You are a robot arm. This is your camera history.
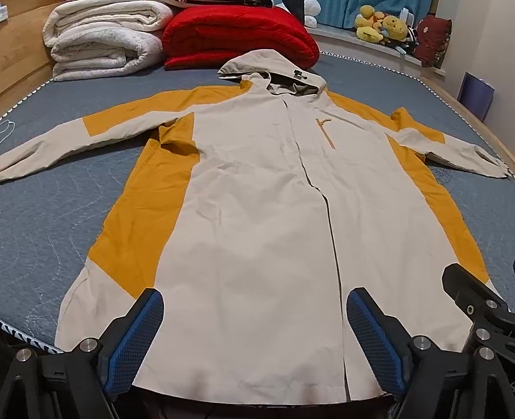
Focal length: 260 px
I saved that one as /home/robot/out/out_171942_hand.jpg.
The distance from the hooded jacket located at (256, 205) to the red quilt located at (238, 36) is 71.8 centimeters.
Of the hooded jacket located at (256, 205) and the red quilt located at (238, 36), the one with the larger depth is the red quilt.
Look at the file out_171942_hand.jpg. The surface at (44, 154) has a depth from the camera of 40.6 centimeters.
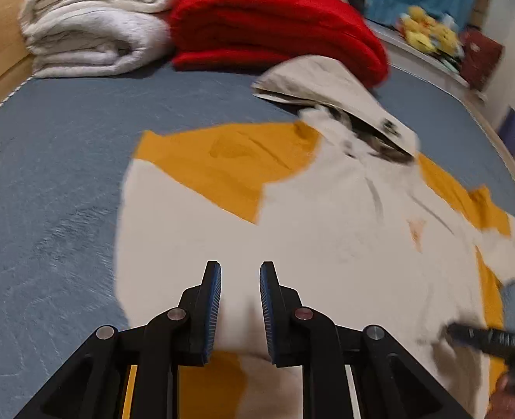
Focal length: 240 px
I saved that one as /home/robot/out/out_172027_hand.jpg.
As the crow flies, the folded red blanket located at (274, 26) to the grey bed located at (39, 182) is 55.8 centimeters.
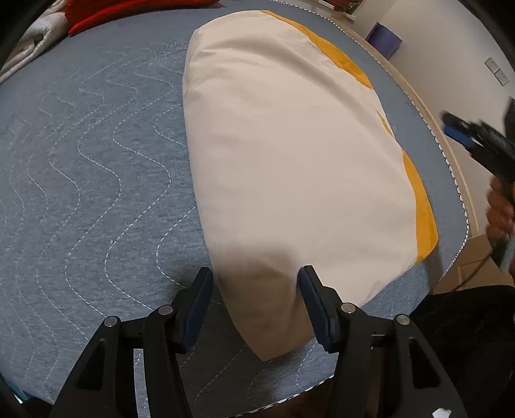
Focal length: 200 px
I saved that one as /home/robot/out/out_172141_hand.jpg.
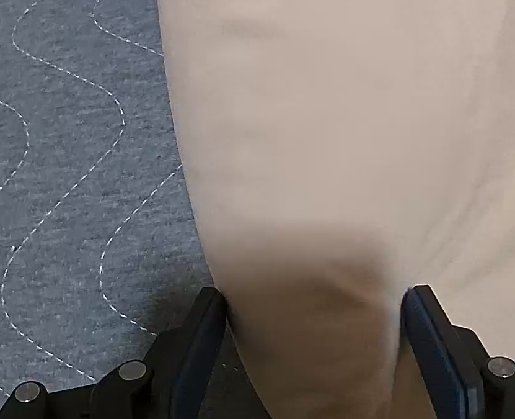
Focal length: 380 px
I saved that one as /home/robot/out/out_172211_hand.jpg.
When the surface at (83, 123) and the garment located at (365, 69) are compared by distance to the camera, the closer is the garment located at (365, 69).
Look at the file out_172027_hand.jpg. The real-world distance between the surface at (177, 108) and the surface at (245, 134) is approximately 17.2 centimeters.
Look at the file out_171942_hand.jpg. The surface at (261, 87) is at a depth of 62.2 centimeters.
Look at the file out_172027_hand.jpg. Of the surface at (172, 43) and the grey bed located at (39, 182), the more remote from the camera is the surface at (172, 43).
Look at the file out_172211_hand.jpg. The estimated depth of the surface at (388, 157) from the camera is 13.8 centimeters.
